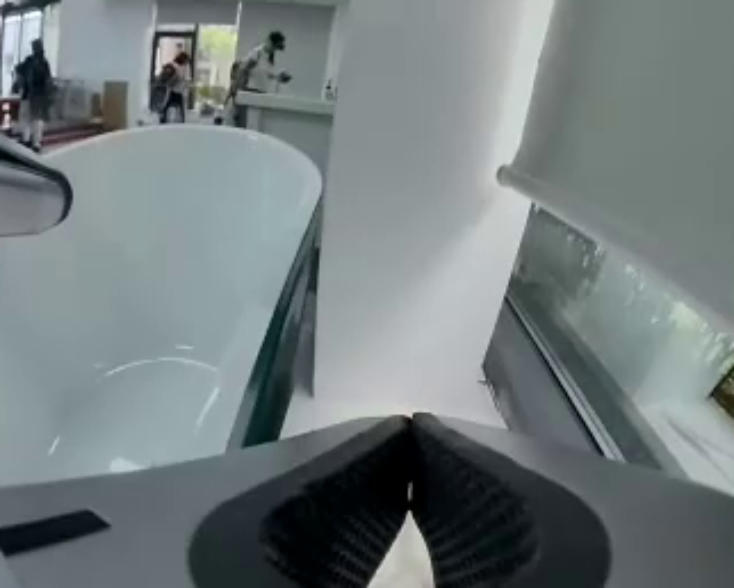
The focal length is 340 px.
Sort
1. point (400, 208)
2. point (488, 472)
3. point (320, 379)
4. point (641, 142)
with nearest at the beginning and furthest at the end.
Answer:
point (488, 472) → point (641, 142) → point (400, 208) → point (320, 379)

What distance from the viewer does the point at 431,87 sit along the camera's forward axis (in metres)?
0.277

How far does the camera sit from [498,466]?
81 mm

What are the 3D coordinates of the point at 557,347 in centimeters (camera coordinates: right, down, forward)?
(32.1, 9.9, 53.6)

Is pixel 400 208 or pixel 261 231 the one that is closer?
pixel 400 208

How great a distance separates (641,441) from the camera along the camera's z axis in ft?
1.177

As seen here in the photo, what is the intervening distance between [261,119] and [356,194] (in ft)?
4.339

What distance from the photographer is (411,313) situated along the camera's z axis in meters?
0.401

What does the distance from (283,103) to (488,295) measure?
1.324 m

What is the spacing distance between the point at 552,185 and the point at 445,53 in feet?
0.515

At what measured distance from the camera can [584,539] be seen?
0.172ft

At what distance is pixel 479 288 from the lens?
1.262 feet

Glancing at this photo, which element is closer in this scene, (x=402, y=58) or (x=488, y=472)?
(x=488, y=472)

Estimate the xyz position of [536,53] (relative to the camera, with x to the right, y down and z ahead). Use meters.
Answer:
(0.156, -0.225, 0.251)

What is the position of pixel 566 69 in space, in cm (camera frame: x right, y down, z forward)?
(15.4, -17.5, 20.7)

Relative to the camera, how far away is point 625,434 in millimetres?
371

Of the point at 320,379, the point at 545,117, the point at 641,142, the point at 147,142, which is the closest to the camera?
the point at 641,142

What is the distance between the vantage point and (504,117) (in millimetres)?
287

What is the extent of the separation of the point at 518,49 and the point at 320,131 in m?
1.296

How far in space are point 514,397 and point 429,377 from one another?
125 millimetres

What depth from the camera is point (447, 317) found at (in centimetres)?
40.5

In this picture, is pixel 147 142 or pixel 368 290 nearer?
pixel 368 290

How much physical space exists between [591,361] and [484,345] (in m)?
0.240
